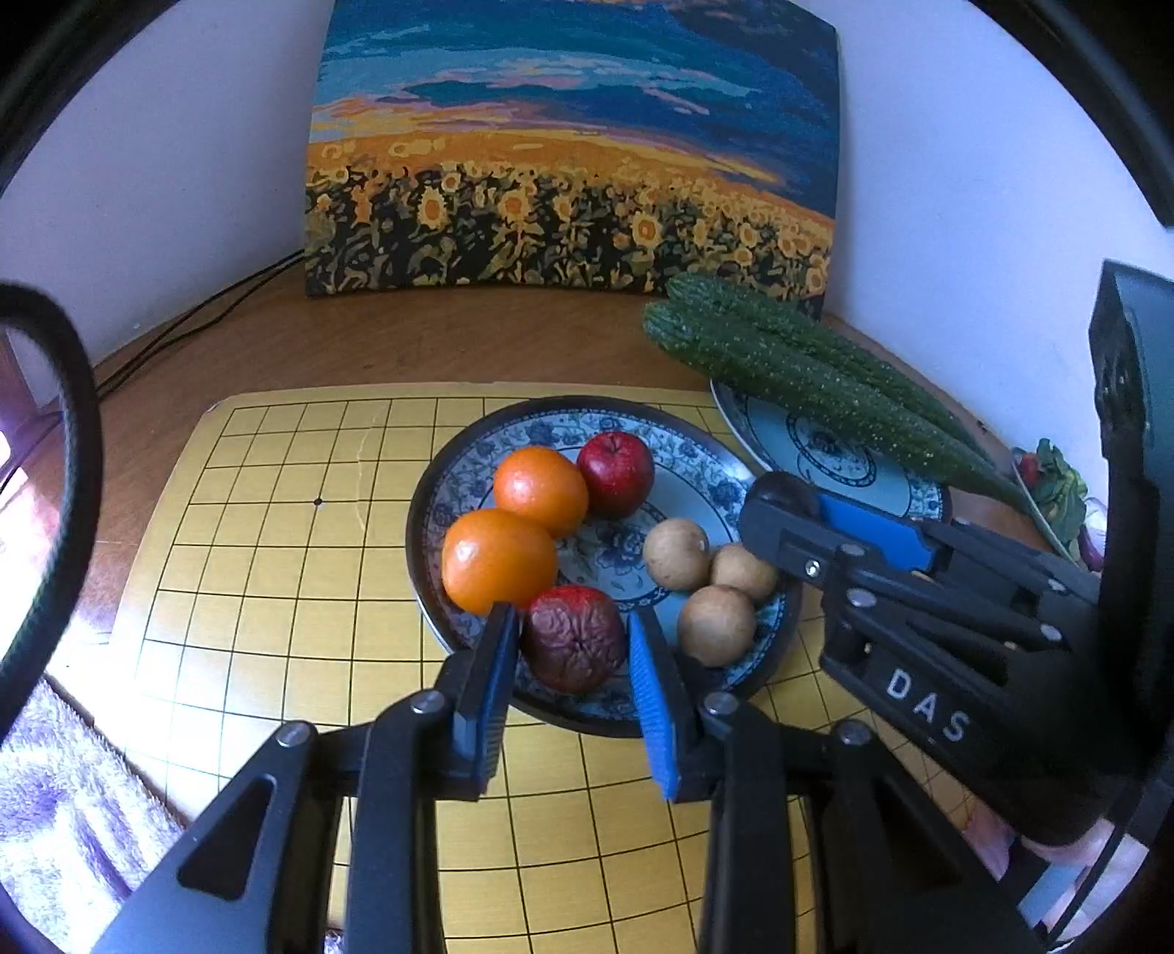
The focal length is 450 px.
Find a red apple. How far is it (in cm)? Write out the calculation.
Position in the image: (615, 474)
Edge pixels: (605, 431), (630, 516)
Span in the image = sqrt((630 - 605)^2 + (516 - 431)^2) = 89 px
Real span ≈ 3.3 cm
Distance from the camera = focal length * real span / span in the image = 450 * 3.3 / 89 = 16.7 cm
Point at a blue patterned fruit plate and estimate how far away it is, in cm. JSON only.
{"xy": [705, 463], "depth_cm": 19.9}
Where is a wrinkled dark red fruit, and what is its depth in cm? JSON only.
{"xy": [573, 648], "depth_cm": 11.0}
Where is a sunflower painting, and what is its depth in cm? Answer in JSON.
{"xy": [573, 169], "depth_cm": 28.2}
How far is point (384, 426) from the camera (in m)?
0.198
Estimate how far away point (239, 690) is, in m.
0.110
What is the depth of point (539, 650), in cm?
11.2
